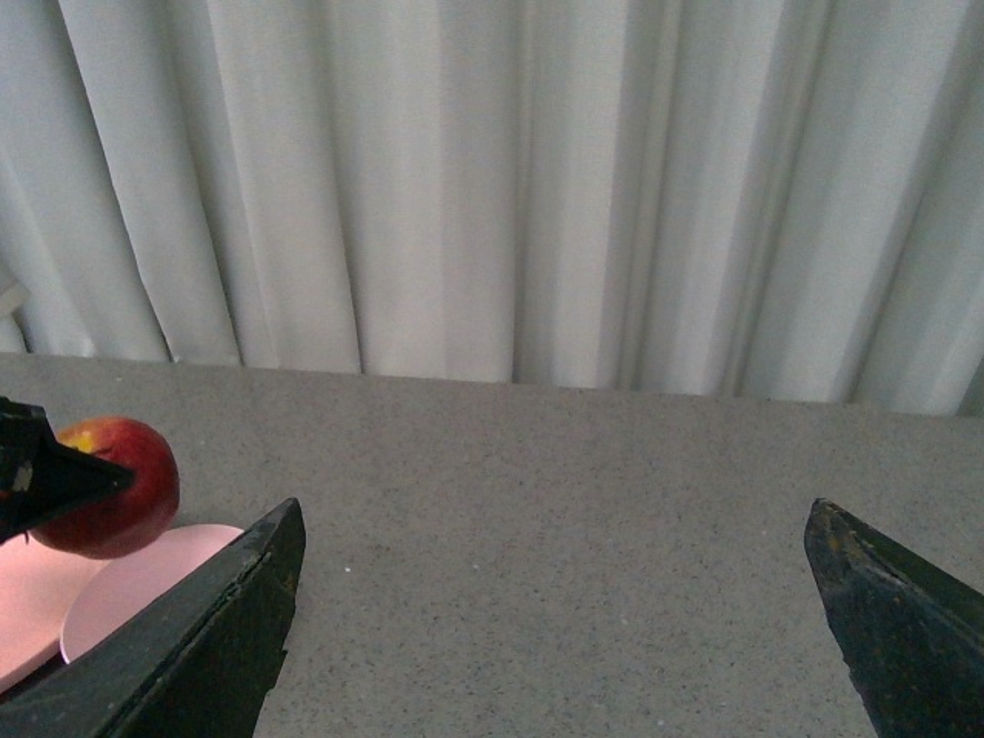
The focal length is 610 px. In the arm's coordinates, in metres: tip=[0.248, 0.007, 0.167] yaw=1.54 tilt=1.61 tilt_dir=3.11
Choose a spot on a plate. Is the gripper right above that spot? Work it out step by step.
Plate: at (139, 577)
Where the gripper would land: below the image
Gap right in the image ≈ -0.251 m
Gap up in the image ≈ 0.221 m
Image right, in the arm's axes = (cos(yaw), sin(yaw)) = (cos(1.54), sin(1.54)) = (0.031, 1.000)
Image up, in the arm's axes = (-sin(yaw), cos(yaw)) = (-1.000, 0.031)
Move = gap right × image right + gap up × image up = -0.251 × (0.031, 1.000) + 0.221 × (-1.000, 0.031) = (-0.229, -0.244) m
Goal = tip + move = (0.248, 0.007) + (-0.229, -0.244) = (0.019, -0.237) m
Distance to move = √((-0.229)² + (-0.244)²) = 0.335 m
Lined up (within 0.02 m)? 0.335 ≥ 0.02, so no
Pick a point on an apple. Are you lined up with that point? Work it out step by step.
Apple: at (125, 521)
Where the gripper would land: below the image
Gap right in the image ≈ -0.206 m
Gap up in the image ≈ 0.172 m
Image right, in the arm's axes = (cos(yaw), sin(yaw)) = (cos(1.54), sin(1.54)) = (0.031, 1.000)
Image up, in the arm's axes = (-sin(yaw), cos(yaw)) = (-1.000, 0.031)
Move = gap right × image right + gap up × image up = -0.206 × (0.031, 1.000) + 0.172 × (-1.000, 0.031) = (-0.178, -0.201) m
Goal = tip + move = (0.248, 0.007) + (-0.178, -0.201) = (0.070, -0.194) m
Distance to move = √((-0.178)² + (-0.201)²) = 0.268 m
Lined up (within 0.02 m)? 0.268 ≥ 0.02, so no
